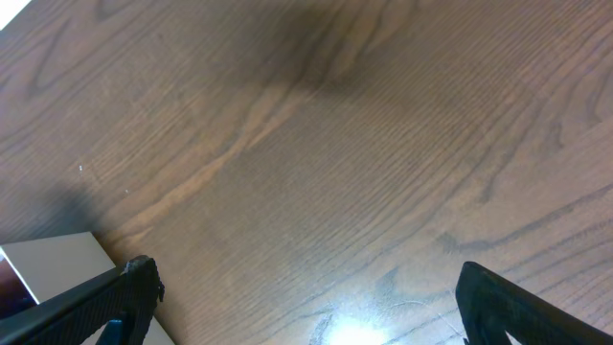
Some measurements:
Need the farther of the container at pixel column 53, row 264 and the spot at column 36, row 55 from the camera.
It's the spot at column 36, row 55.
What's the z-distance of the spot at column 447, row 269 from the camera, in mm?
The depth is 281mm.
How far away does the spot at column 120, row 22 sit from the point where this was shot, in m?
0.373m.
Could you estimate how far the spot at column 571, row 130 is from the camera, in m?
It's 0.268m away.
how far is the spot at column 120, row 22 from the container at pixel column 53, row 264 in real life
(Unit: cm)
They're about 28.1cm apart.
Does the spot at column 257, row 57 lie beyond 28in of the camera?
No
